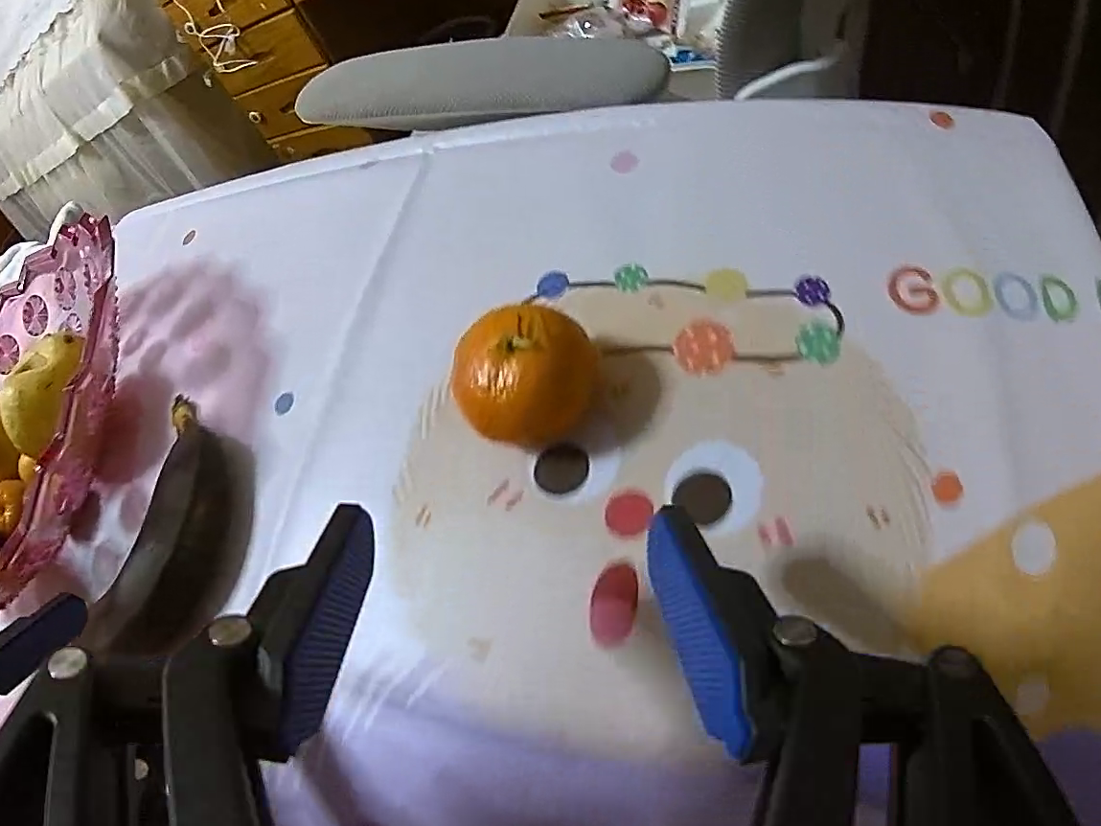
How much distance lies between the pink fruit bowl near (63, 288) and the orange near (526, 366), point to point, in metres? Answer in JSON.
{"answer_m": 0.348}
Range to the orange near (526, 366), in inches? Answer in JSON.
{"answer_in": 6.5}
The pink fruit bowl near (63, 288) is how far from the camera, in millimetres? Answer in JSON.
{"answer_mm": 313}
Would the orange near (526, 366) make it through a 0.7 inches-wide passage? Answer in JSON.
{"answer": false}
